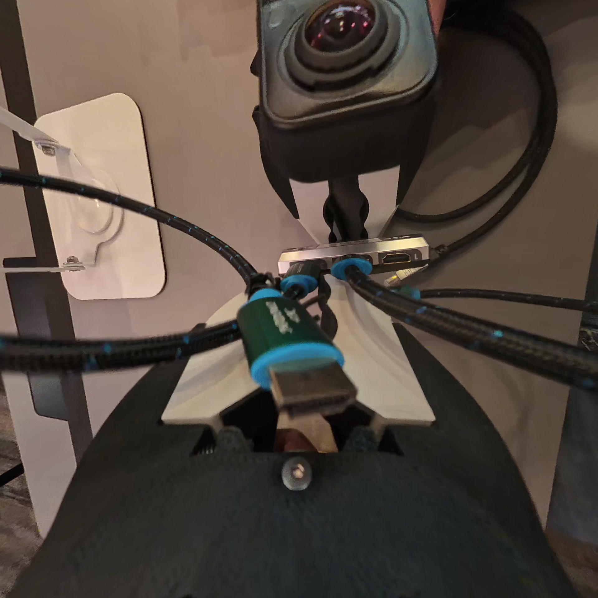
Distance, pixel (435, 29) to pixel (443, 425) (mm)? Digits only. 182
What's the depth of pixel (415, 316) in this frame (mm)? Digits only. 71
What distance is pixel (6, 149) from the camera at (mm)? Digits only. 334
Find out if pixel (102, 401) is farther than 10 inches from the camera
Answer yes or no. Yes
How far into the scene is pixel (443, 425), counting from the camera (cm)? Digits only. 6.1
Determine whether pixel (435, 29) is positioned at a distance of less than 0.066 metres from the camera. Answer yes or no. No
